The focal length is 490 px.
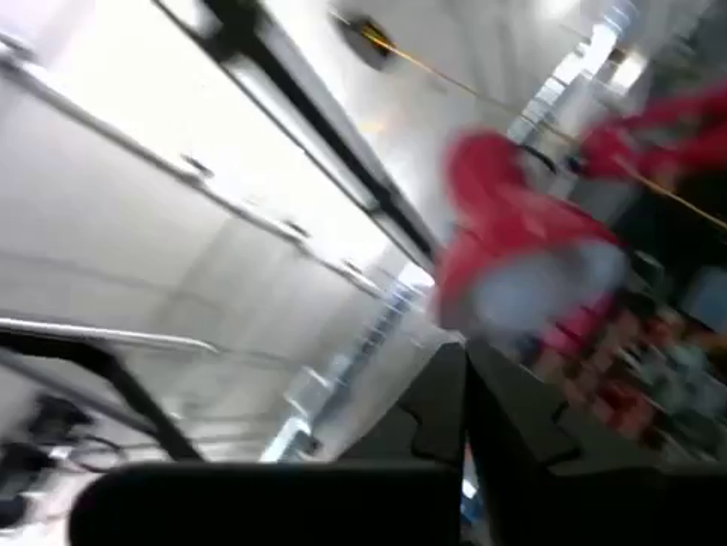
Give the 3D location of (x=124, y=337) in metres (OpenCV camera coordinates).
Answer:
(-1.271, 0.346, 2.758)

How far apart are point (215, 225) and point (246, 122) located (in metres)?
0.592

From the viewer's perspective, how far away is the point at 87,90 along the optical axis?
77.83 inches

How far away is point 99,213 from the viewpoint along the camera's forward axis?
2295 mm

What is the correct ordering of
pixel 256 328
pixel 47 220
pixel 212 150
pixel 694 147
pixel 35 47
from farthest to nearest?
1. pixel 256 328
2. pixel 212 150
3. pixel 47 220
4. pixel 35 47
5. pixel 694 147

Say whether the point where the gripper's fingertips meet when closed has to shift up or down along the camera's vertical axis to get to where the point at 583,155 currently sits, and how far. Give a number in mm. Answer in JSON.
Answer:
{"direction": "up", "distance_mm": 98}

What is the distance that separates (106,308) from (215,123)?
1091 millimetres

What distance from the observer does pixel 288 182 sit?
2.961m

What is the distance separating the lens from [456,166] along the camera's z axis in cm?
33.8

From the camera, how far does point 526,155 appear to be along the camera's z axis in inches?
13.10

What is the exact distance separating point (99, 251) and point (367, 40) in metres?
1.705

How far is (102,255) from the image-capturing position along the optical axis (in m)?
2.423

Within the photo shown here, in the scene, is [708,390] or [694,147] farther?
[708,390]

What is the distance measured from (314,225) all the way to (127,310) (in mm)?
1212

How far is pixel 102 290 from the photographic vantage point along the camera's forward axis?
2.531 metres

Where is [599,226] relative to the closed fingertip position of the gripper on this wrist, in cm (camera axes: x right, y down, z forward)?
(11.4, -4.6, 16.2)

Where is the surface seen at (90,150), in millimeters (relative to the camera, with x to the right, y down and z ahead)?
(-1110, -499, 2116)

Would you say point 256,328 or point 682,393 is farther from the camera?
point 256,328

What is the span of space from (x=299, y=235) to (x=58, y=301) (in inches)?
53.81

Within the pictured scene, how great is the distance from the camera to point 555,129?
418.8 cm

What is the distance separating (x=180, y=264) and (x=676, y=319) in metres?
2.500

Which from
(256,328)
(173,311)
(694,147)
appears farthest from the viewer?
(256,328)

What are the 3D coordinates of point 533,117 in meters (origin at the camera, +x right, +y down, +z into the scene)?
(1.483, -1.350, 4.133)

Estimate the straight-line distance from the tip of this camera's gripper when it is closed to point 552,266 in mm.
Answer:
193

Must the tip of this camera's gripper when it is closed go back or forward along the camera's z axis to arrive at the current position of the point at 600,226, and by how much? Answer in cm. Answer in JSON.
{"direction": "forward", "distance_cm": 16.1}

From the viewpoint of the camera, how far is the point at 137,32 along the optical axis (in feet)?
6.454
